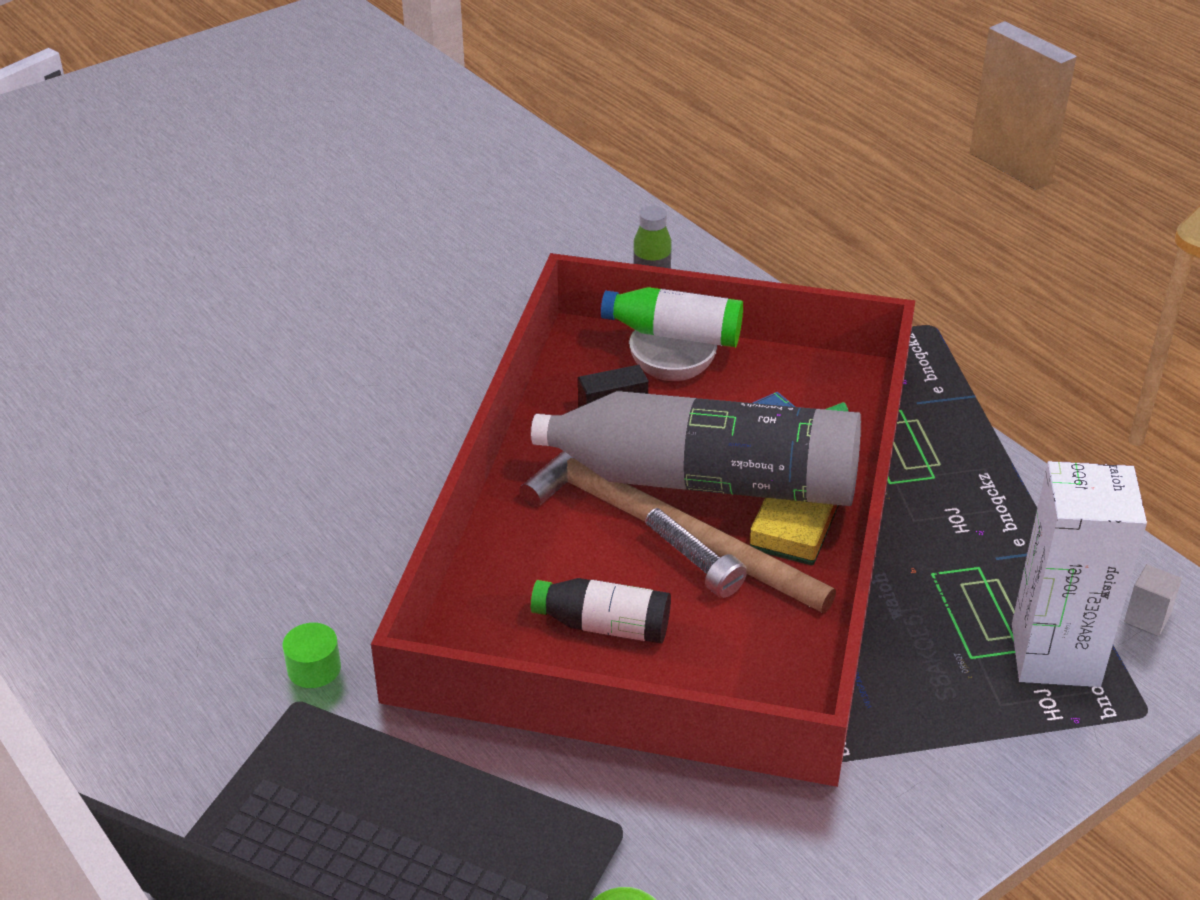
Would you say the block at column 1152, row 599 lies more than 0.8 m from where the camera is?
Yes.

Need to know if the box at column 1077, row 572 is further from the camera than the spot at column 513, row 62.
No.

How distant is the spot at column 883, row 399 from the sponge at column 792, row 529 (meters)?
0.26 m.

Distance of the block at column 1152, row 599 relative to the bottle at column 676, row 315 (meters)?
0.56 m.

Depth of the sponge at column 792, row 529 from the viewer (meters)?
1.59 m.

